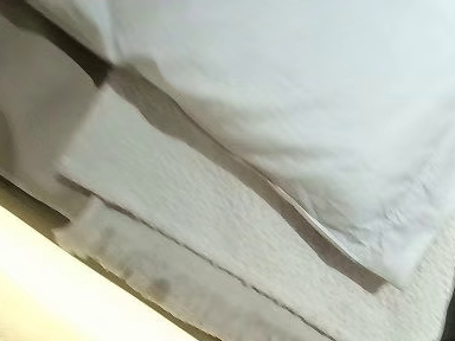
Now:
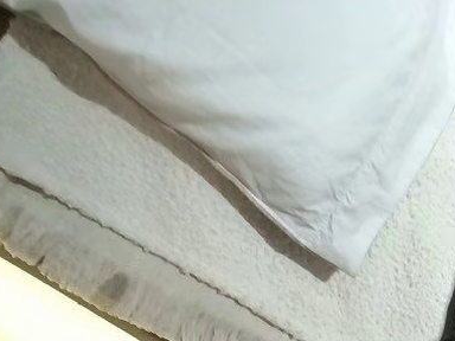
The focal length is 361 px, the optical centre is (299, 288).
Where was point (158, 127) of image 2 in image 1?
[228, 157]
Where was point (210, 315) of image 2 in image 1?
[267, 323]
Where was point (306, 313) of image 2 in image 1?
[356, 324]
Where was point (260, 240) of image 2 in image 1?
[314, 256]
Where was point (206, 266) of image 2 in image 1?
[266, 280]
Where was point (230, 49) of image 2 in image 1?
[293, 89]
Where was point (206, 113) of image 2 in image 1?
[270, 144]
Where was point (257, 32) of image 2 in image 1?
[318, 73]
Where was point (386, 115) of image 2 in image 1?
[437, 138]
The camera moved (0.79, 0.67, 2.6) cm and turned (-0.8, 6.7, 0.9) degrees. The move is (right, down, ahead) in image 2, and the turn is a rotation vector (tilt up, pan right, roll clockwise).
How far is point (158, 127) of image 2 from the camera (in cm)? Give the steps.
Match in image 1: (228, 157)
Lens distortion: small
With the camera's turn undone = (228, 157) rotated by (0.8, -6.7, -0.9) degrees = (180, 149)
Parallax in x = 180 - 158 = 22 px
Pixels from centre = 180 - 299 = -119 px
Depth = (focal length * move right - pixels from centre * move ahead) / parallax = (361 * 0.79 - (-119) * 2.6) / 22 = (285.19 - (-309.4)) / 22 = 594.59 / 22 = 27.0 cm
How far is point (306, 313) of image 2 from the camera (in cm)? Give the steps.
Match in image 1: (356, 324)
Lens distortion: small
With the camera's turn undone = (356, 324) rotated by (0.8, -6.7, -0.9) degrees = (314, 318)
Parallax in x = 314 - 306 = 8 px, too small to triangulate
Estimated depth ≈ 33.6 cm
